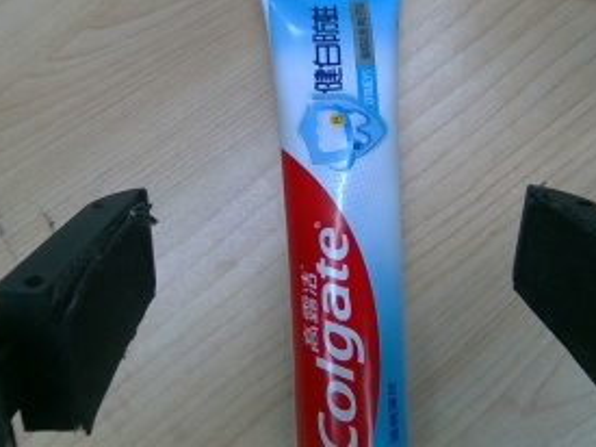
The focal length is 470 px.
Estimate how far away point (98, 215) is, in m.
0.08
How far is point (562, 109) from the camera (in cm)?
18.5
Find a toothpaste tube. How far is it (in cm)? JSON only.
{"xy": [332, 11], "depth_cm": 18.7}
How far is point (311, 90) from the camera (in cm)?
17.5
